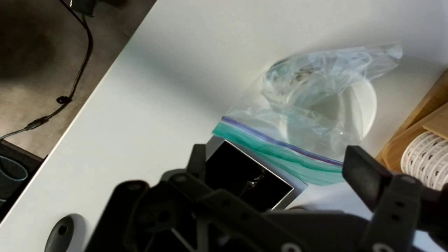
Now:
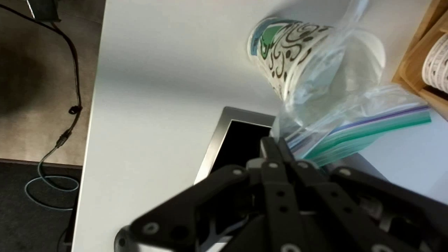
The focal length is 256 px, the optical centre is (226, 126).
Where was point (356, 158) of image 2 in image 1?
hidden
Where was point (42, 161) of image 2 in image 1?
[3, 137]
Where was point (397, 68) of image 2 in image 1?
[382, 148]
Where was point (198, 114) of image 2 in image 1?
[197, 122]
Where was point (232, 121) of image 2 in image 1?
[224, 142]
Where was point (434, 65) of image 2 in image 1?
[412, 155]
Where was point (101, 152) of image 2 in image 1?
[90, 122]
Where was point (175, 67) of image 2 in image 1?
[194, 70]
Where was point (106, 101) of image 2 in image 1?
[120, 74]
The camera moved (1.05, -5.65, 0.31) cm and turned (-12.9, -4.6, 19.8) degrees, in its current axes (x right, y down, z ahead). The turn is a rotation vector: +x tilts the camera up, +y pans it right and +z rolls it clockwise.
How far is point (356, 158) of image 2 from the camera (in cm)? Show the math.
Match in image 1: hidden, so can't triangulate
Depth by eye ≈ 44.7 cm
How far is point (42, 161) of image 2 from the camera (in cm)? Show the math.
Match in image 1: (3, 137)
Lens distortion: small
Without the rotation = (3, 137) rotated by (12.9, 4.6, -19.8) degrees = (46, 148)
Disparity in y = 148 − 161 = -13 px
Pixels from centre = 148 − 126 = 22 px
Depth = (focal length × move down − pixels from centre × move ahead) ÷ disparity = (256 × (-5.65) − 22 × 0.31) ÷ (-13) = (-1446.4 − 6.82) ÷ (-13) = -1453.22 ÷ (-13) = 111.8 cm
